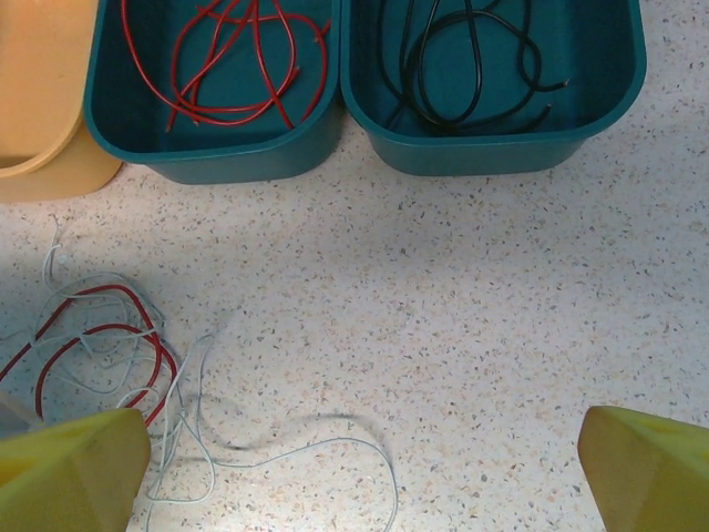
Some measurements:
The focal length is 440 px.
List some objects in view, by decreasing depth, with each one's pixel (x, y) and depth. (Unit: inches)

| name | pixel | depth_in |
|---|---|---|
| red wire | [185, 104] | 13.0 |
| black wire | [412, 95] | 12.0 |
| teal plastic bin | [123, 115] | 11.7 |
| teal plastic bin | [598, 48] | 10.5 |
| orange plastic bin | [48, 151] | 10.5 |

